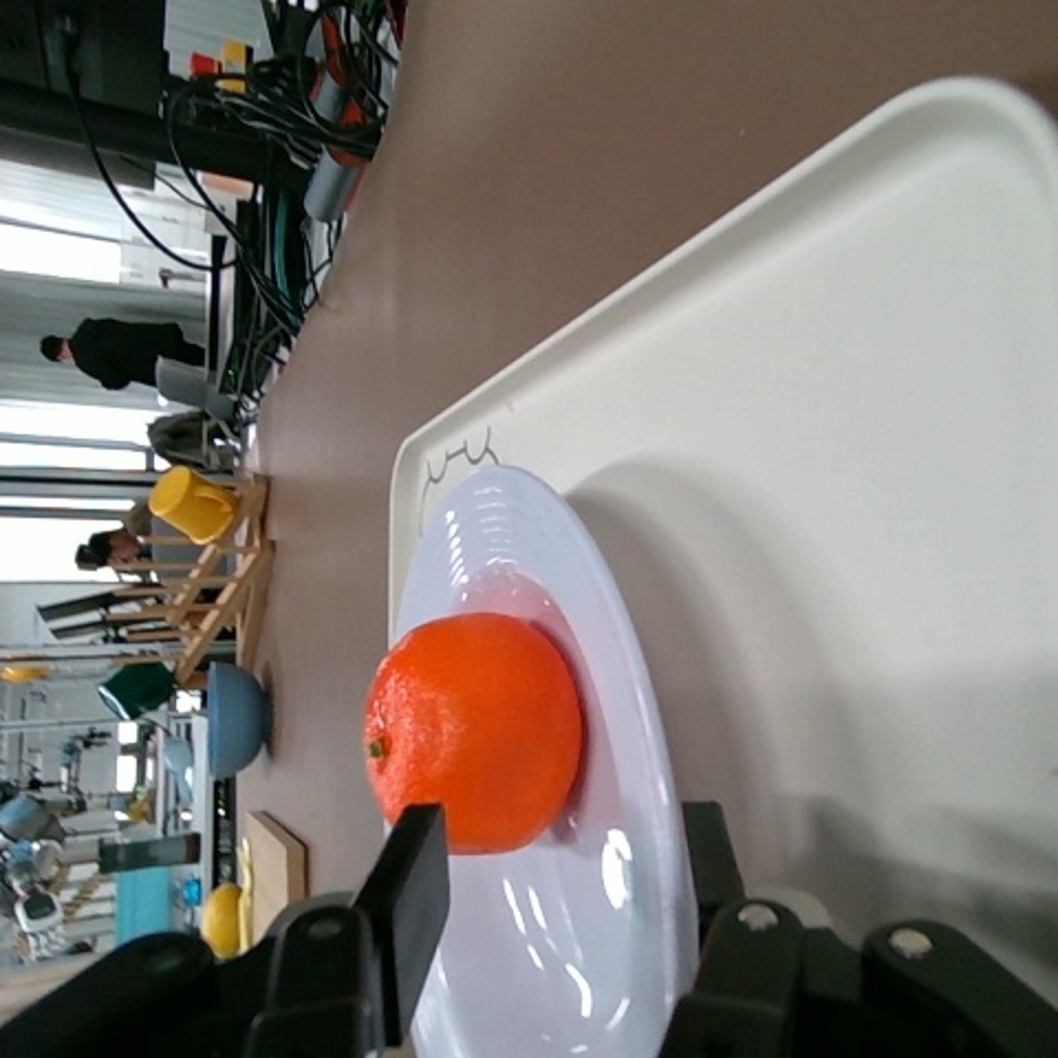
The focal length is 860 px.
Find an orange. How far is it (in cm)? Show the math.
Pixel: (472, 732)
Edge pixels: (474, 613), (474, 851)
Apparent size = 851 - 613 = 238 px
Real size ≈ 6.8 cm
Distance from the camera = focal length × real size / apparent size = 860 × 6.8 / 238 = 24.6 cm
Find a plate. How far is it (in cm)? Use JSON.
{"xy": [565, 957], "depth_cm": 25.4}
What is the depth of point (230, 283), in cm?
108.2
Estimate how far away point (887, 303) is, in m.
0.166
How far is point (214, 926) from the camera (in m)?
1.034
